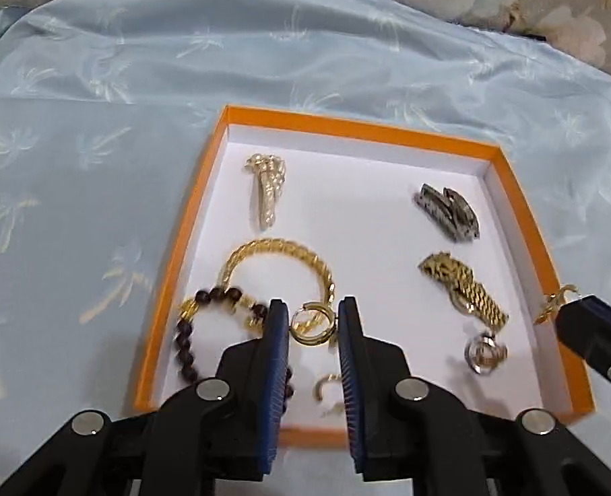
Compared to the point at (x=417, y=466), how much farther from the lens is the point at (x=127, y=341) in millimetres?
119
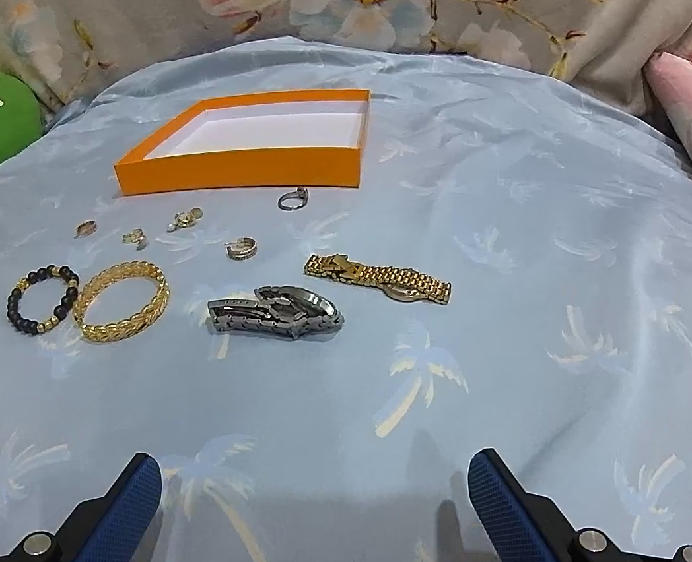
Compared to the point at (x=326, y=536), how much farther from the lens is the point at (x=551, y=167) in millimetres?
257
